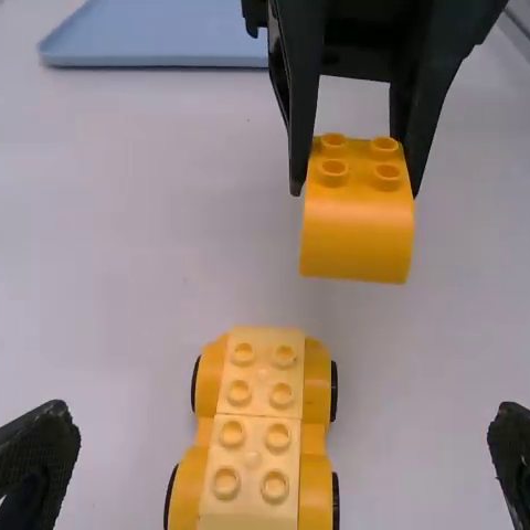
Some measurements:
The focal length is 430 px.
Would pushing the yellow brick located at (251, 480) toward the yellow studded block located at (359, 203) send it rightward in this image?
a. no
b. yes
b. yes
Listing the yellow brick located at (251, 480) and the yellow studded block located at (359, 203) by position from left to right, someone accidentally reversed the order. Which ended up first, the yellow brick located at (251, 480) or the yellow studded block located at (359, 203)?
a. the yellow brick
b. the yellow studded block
b. the yellow studded block
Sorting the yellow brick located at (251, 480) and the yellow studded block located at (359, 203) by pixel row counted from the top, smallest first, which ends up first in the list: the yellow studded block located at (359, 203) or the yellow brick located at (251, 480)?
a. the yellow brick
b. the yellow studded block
b. the yellow studded block
